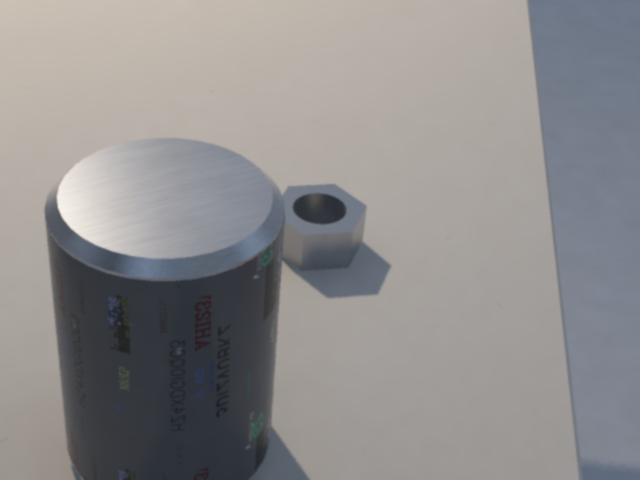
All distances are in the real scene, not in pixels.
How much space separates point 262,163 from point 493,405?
19.3 cm

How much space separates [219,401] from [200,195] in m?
0.07

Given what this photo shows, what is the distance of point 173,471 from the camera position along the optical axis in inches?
13.98

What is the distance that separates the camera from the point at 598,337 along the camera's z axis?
1.83 m

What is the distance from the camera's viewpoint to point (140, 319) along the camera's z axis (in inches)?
12.43

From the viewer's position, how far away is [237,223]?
0.32 m

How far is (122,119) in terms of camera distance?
22.83 inches

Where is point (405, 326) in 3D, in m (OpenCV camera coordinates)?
(0.036, 0.037, 0.460)

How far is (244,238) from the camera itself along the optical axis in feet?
1.04

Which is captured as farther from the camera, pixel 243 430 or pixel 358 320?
pixel 358 320

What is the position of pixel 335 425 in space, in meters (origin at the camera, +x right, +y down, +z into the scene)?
(0.006, 0.071, 0.411)

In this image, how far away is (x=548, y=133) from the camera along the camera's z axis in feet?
7.79

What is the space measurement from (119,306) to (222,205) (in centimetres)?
4.5

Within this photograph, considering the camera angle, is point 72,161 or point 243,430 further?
point 72,161

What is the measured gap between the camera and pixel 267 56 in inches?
25.64

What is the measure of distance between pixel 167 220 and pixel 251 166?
40mm

